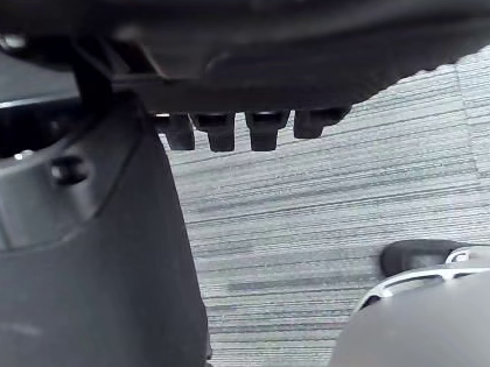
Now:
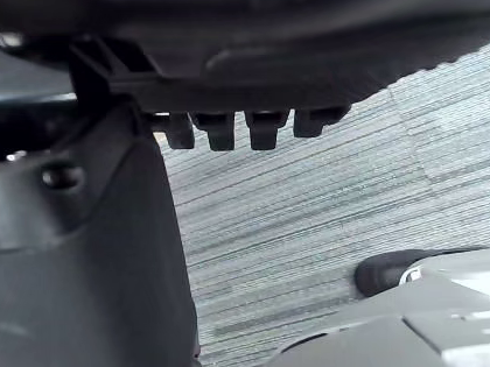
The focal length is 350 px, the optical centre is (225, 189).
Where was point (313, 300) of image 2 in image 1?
[333, 272]
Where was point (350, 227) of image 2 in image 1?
[386, 208]
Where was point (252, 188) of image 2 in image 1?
[291, 152]
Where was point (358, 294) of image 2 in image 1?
[381, 274]
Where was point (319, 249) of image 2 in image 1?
[349, 225]
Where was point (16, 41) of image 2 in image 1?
on the gripper
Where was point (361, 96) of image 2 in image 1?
on the gripper
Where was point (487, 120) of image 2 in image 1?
out of view
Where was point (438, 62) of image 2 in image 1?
on the gripper
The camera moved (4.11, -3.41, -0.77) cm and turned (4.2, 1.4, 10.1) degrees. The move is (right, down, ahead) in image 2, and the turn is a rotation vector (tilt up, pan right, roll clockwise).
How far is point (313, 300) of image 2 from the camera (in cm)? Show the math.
In image 1: (333, 272)
Lens distortion: small
Corrected for the turn = (333, 272) rotated by (-4.2, -1.4, -10.1) degrees = (341, 279)
Disparity in x = 341 − 313 = 28 px
Pixels from centre = 341 − 225 = 116 px
Depth = (focal length × move right − pixels from centre × move ahead) ÷ disparity = (350 × 4.11 − 116 × (-0.77)) ÷ 28 = (1438.5 − (-89.32)) ÷ 28 = 1527.82 ÷ 28 = 54.6 cm
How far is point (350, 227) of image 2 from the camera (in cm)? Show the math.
In image 1: (386, 208)
Lens distortion: small
Corrected for the turn = (386, 208) rotated by (-4.2, -1.4, -10.1) degrees = (379, 206)
Disparity in x = 379 − 350 = 29 px
Pixels from centre = 379 − 225 = 154 px
Depth = (focal length × move right − pixels from centre × move ahead) ÷ disparity = (350 × 4.11 − 154 × (-0.77)) ÷ 29 = (1438.5 − (-118.58)) ÷ 29 = 1557.08 ÷ 29 = 53.7 cm
